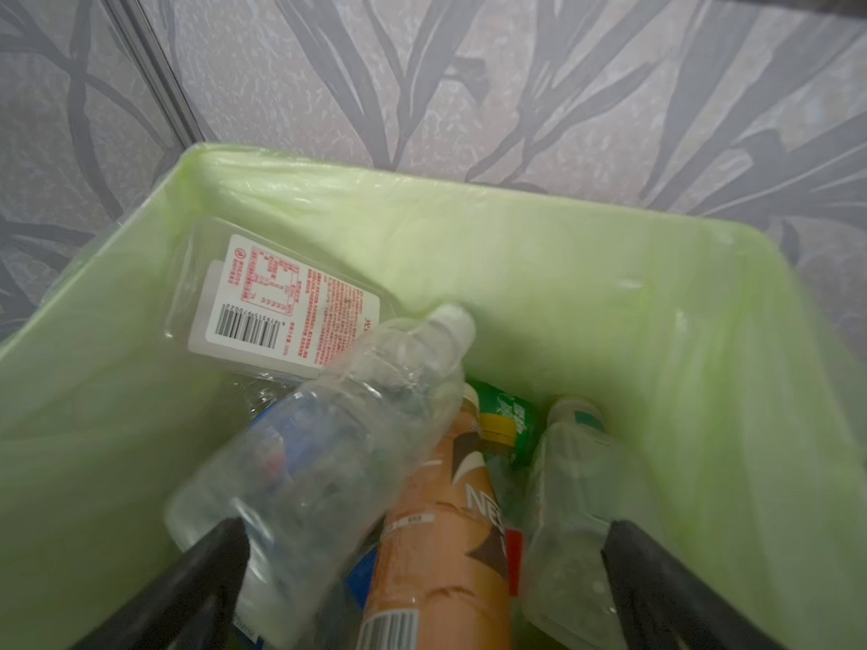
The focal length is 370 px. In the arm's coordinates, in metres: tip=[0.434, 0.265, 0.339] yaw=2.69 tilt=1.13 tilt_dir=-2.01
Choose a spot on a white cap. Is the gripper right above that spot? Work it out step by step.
White cap: at (451, 314)
Spot straight below the gripper: (423, 573)
Gap right in the picture ≈ 0.018 m
Gap up in the picture ≈ 0.123 m
Picture right, in the arm's axes = (cos(yaw), sin(yaw)) = (cos(2.69), sin(2.69)) = (-0.900, 0.436)
Picture up, in the arm's axes = (-sin(yaw), cos(yaw)) = (-0.436, -0.900)
Move = gap right × picture right + gap up × picture up = 0.018 × (-0.900, 0.436) + 0.123 × (-0.436, -0.900) = (-0.070, -0.103) m
Goal = tip + move = (0.434, 0.265) + (-0.070, -0.103) = (0.364, 0.162) m
Distance to move = √((-0.070)² + (-0.103)²) = 0.125 m
Lined up (within 0.02 m)? 0.125 ≥ 0.02, so no
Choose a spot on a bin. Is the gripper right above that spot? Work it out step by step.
Bin: at (46, 414)
Spot straight below the gripper: (423, 573)
Gap right in the picture ≈ -0.148 m
Gap up in the picture ≈ 0.047 m
Picture right, in the arm's axes = (cos(yaw), sin(yaw)) = (cos(2.69), sin(2.69)) = (-0.900, 0.436)
Picture up, in the arm's axes = (-sin(yaw), cos(yaw)) = (-0.436, -0.900)
Move = gap right × picture right + gap up × picture up = -0.148 × (-0.900, 0.436) + 0.047 × (-0.436, -0.900) = (0.113, -0.107) m
Goal = tip + move = (0.434, 0.265) + (0.113, -0.107) = (0.547, 0.158) m
Distance to move = √(0.113² + (-0.107)²) = 0.156 m
Lined up (within 0.02 m)? 0.156 ≥ 0.02, so no
